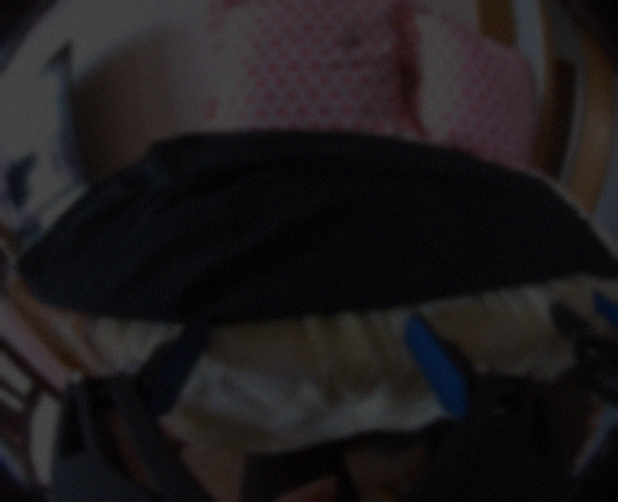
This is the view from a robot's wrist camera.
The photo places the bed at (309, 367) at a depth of 10.2 centimetres.
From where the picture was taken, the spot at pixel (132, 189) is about 25.9 centimetres away.
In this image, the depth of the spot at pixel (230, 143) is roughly 35.3 centimetres.
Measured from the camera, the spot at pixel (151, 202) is 21.6 centimetres away.
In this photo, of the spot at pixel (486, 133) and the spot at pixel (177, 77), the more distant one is the spot at pixel (177, 77).
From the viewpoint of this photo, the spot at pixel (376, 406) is 10.1 centimetres away.
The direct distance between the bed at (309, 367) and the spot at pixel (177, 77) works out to 78.7 centimetres.
